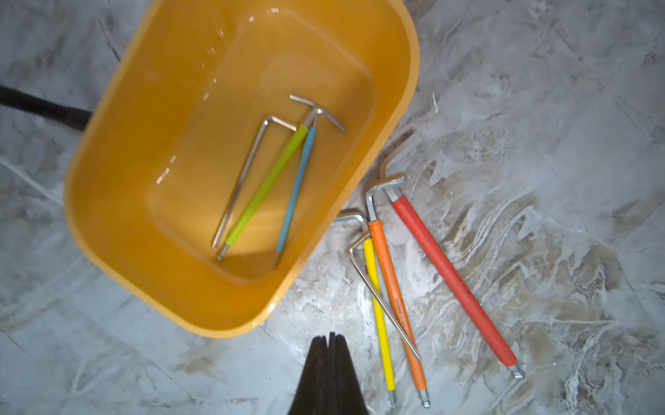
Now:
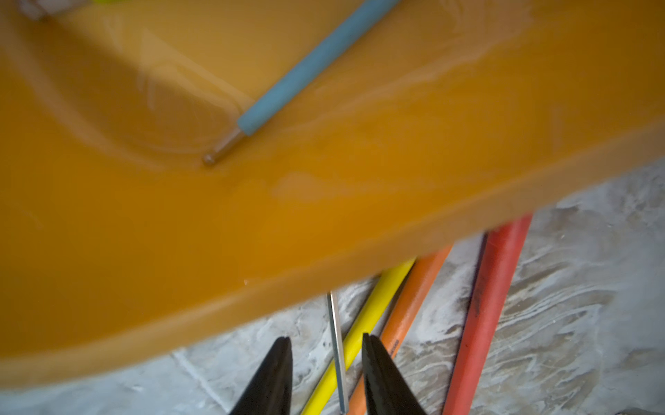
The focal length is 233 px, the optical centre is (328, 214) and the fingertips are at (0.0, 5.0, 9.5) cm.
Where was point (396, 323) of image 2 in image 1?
[392, 294]
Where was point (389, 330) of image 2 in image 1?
[390, 296]
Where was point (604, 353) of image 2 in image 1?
[585, 229]
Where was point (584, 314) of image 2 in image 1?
[524, 218]
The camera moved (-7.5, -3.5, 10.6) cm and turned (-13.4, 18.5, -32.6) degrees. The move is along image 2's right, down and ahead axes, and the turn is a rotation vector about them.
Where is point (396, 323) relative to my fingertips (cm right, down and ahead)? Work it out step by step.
Match in image 1: (392, 294)
Lens distortion: small
Without the rotation = (392, 294) rotated by (13.4, -18.5, 32.6) degrees = (283, 238)
Shift in x = 283 - 396 = -113 px
Pixels from centre = 283 - 328 = -45 px
Depth = (focal length * move right - pixels from centre * move ahead) / shift = (233 * (-7.5) - (-45) * 10.6) / (-113) = (-1747.5 - (-477)) / (-113) = -1270.5 / (-113) = 11.2 cm
Right of the camera ≈ 3.3 cm
Down from the camera ≈ 4.9 cm
From the fingertips = (right, down, depth) - fingertips = (3.3, 4.9, 11.2) - (0.0, 5.0, 9.5) = (3.3, -0.1, 1.7) cm
Would closing now pinch that exact spot? no
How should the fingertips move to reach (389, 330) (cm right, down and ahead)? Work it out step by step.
Match in image 1: (390, 296)
Lens distortion: small
Without the rotation = (390, 296) rotated by (13.4, -18.5, 32.6) degrees = (280, 239)
Shift in x = 280 - 389 = -109 px
Pixels from centre = 280 - 328 = -48 px
Depth = (focal length * move right - pixels from centre * move ahead) / shift = (233 * (-7.5) - (-48) * 10.6) / (-109) = (-1747.5 - (-508.8)) / (-109) = -1238.7 / (-109) = 11.4 cm
Right of the camera ≈ 2.9 cm
Down from the camera ≈ 5.3 cm
From the fingertips = (right, down, depth) - fingertips = (2.9, 5.3, 11.4) - (0.0, 5.0, 9.5) = (2.9, 0.3, 1.9) cm
Would closing now pinch that exact spot? no
